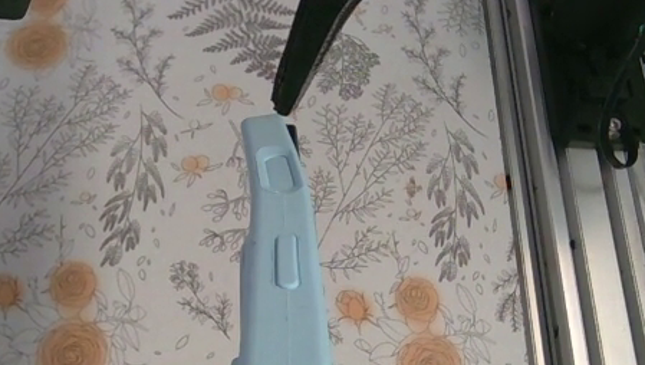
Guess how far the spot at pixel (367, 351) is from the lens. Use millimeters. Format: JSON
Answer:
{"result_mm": 356}
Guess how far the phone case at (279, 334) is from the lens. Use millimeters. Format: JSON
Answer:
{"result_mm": 86}
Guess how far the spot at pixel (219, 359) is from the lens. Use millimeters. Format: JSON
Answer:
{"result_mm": 340}
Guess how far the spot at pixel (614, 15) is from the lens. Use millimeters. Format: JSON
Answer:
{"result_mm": 426}
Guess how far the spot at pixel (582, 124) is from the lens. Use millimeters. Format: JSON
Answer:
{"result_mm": 439}
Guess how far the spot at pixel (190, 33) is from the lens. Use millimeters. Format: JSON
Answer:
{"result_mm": 439}
